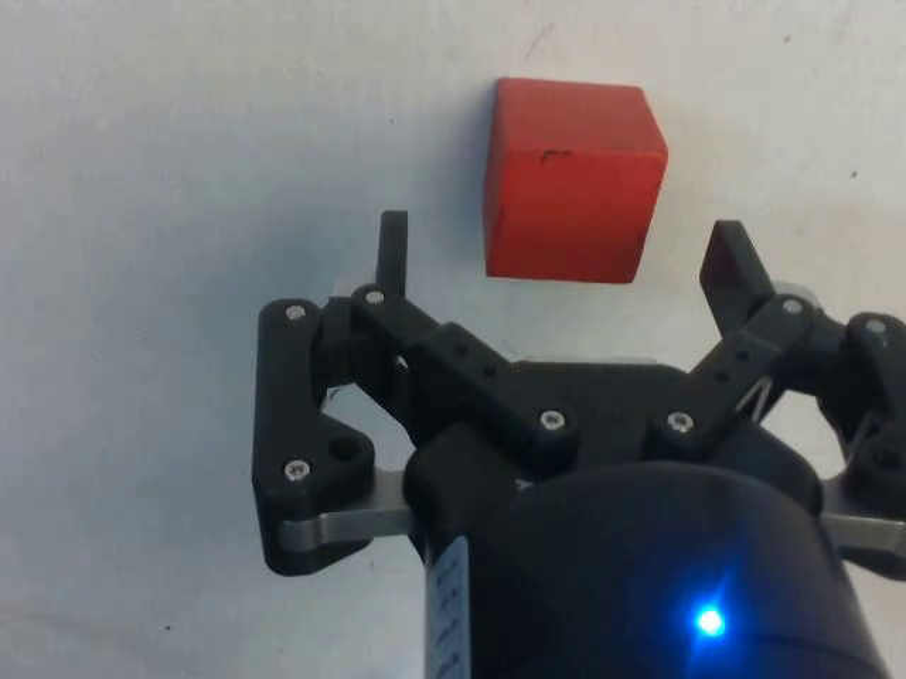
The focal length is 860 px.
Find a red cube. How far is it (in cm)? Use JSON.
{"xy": [576, 161], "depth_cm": 25.7}
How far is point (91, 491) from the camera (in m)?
0.424
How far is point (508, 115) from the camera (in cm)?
27.1
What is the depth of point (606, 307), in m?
0.355
